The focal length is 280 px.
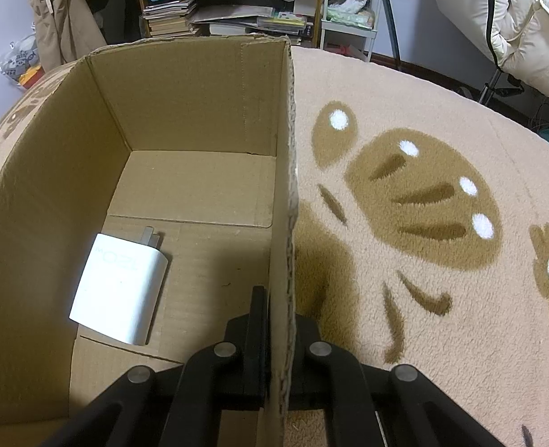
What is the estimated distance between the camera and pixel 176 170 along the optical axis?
0.225 m

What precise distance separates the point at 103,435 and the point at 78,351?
6.04 inches

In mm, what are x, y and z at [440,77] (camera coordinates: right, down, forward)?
(832, -733, 1069)

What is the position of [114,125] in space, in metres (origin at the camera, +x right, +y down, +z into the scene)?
(-0.135, -0.083, 0.197)

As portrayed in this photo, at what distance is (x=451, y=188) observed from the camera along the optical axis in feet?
0.775

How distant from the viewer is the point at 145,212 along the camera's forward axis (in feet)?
0.674

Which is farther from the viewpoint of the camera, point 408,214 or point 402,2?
point 402,2

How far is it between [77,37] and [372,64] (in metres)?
1.132

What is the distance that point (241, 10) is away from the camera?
82.5cm

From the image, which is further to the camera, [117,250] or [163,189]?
[163,189]

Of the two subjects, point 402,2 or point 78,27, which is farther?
point 402,2

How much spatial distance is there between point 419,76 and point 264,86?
51.99 inches

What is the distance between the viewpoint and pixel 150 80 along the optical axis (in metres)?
0.164

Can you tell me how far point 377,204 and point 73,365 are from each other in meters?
0.274

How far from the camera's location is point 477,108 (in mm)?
336

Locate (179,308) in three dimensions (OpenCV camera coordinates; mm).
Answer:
(-63, 56, 172)

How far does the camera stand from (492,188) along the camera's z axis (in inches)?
9.51

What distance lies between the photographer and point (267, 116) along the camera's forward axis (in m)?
0.194

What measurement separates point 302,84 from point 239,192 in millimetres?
183

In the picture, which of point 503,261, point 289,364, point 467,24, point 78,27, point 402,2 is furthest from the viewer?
point 402,2

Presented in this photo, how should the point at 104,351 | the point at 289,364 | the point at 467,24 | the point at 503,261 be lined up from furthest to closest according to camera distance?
the point at 467,24
the point at 503,261
the point at 104,351
the point at 289,364

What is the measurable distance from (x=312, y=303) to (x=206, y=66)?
172mm

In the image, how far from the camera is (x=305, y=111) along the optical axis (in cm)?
28.0
